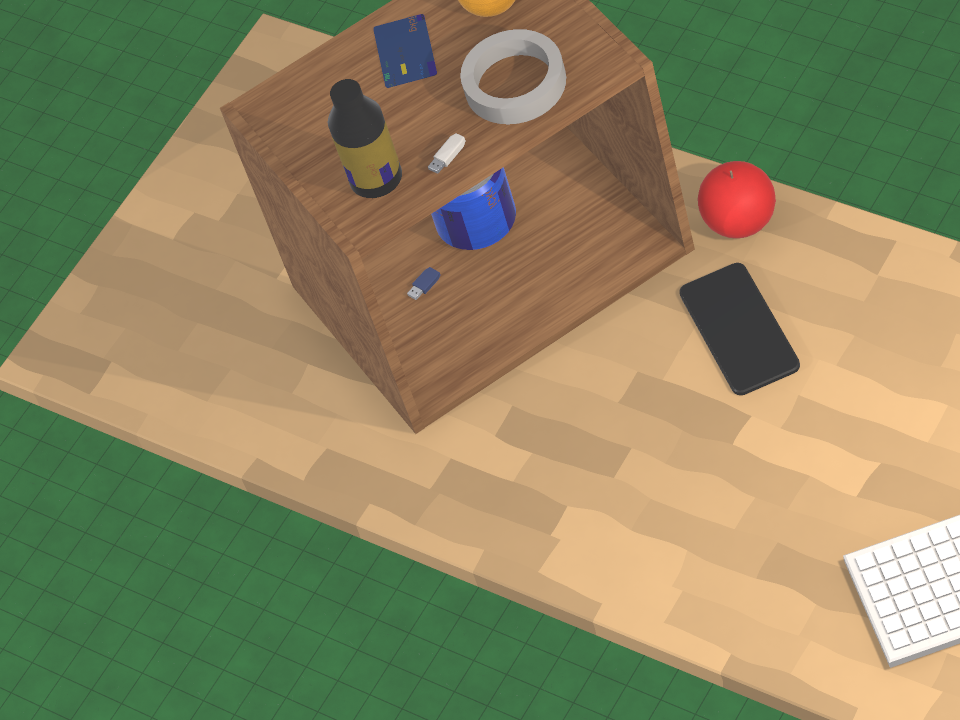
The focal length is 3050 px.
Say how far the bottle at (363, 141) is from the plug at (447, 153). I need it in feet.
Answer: 0.3 feet
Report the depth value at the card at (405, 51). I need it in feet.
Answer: 10.1 feet
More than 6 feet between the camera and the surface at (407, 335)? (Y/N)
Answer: Y
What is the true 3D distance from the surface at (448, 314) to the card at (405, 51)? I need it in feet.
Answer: 1.0 feet
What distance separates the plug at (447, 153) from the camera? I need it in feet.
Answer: 9.8 feet
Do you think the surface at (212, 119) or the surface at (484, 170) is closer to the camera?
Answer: the surface at (484, 170)
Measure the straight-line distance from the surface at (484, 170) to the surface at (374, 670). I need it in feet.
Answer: 4.1 feet
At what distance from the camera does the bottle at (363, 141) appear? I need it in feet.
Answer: 9.6 feet
